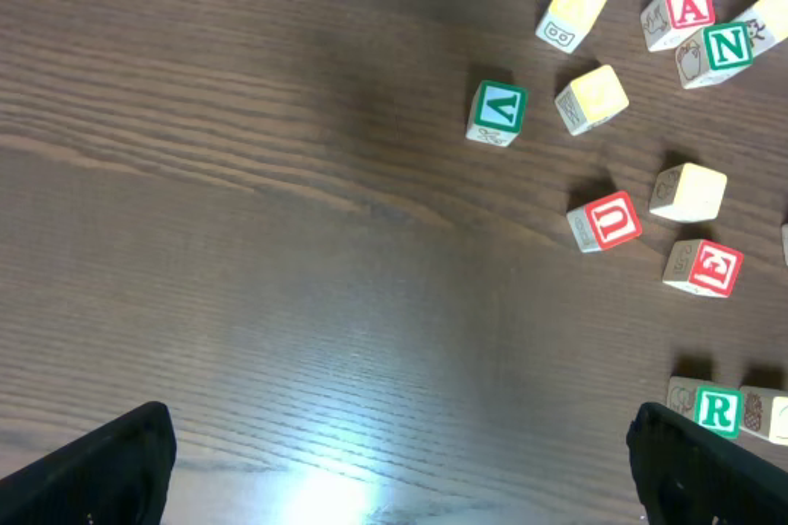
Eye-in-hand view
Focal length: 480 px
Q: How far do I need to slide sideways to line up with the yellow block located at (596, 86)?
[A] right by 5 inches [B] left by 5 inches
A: [A]
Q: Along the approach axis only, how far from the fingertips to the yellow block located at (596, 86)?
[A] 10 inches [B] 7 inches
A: [A]
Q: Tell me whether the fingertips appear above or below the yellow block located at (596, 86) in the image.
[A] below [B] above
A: [A]
